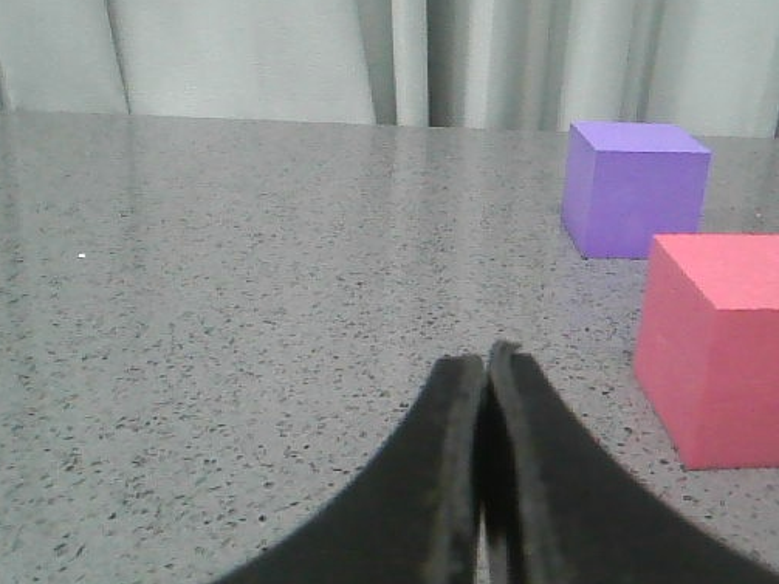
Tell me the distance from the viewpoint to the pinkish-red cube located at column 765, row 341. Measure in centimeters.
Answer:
23.3 cm
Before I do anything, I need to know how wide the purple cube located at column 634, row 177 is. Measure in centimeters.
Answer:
7.8 cm
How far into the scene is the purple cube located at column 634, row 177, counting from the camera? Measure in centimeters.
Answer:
38.7 cm
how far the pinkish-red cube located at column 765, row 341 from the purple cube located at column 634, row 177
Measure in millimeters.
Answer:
166 mm
